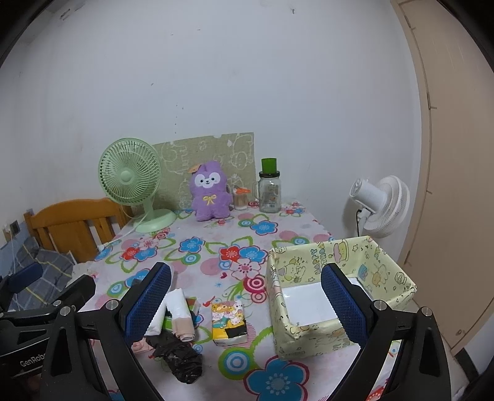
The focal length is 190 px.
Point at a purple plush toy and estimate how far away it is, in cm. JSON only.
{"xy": [211, 201], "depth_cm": 63.1}
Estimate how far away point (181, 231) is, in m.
0.59
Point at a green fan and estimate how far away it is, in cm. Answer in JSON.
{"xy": [129, 170], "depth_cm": 46.8}
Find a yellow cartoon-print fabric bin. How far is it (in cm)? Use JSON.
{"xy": [359, 256], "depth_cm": 30.5}
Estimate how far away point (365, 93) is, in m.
0.65
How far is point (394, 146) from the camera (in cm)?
75.5
